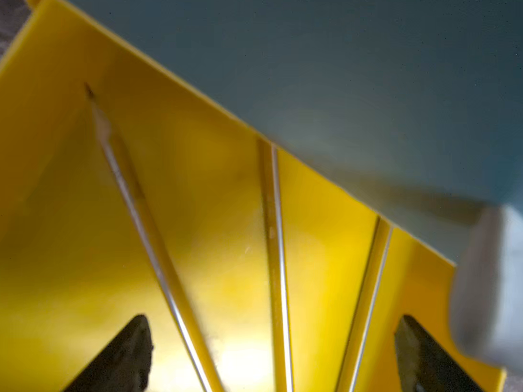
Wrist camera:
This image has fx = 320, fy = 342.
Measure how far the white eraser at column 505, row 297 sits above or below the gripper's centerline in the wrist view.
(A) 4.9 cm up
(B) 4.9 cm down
A
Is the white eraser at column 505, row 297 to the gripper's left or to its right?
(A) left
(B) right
B
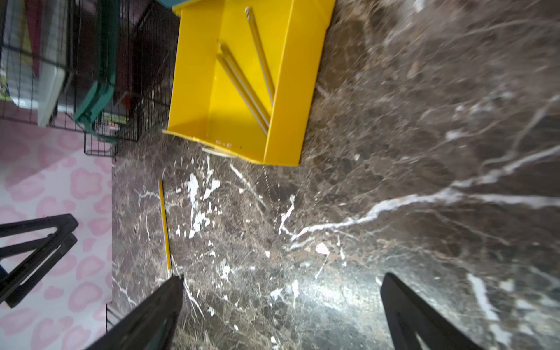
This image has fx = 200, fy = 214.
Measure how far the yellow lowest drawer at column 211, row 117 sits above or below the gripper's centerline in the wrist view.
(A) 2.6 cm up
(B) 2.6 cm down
A
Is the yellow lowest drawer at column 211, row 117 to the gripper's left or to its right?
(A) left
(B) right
A
